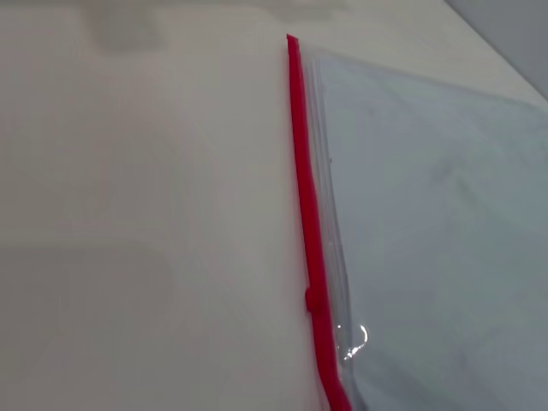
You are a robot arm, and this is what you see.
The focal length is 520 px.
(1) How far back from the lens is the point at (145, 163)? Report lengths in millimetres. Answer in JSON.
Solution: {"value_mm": 273}
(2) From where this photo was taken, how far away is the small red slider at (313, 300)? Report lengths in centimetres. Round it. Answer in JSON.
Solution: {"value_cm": 25}
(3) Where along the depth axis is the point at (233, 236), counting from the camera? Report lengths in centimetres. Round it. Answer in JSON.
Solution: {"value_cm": 26}
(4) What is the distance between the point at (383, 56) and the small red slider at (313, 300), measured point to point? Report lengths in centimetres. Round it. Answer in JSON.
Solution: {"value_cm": 24}
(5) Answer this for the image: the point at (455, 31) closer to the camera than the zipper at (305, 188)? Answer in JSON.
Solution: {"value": false}
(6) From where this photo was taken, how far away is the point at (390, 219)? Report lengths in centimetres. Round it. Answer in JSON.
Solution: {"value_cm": 30}
